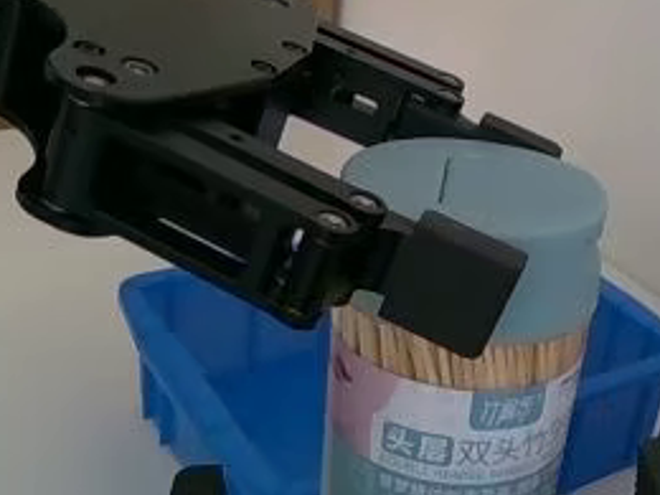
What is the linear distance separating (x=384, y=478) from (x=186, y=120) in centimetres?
7.4

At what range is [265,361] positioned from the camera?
1.847 ft

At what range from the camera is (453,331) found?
0.528 feet

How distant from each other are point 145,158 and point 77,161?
0.010m

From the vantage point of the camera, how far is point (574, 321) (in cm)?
17.5

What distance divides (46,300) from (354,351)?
0.454 m

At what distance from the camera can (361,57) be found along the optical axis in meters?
0.215

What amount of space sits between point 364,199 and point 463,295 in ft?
0.072

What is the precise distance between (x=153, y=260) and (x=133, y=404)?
141 millimetres

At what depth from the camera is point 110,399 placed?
53.1 cm

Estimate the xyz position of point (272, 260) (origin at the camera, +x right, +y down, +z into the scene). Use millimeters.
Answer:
(-8, 2, 154)

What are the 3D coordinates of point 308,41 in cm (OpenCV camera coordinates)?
(-0.4, -4.1, 19.7)

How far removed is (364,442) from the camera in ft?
0.607

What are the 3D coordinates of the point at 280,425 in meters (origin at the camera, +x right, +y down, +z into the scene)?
(-0.025, 0.091, 0.531)

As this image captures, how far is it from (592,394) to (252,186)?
13.42 inches

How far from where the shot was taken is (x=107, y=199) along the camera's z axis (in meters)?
0.159

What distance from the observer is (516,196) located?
17.7 centimetres

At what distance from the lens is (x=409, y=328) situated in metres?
0.163
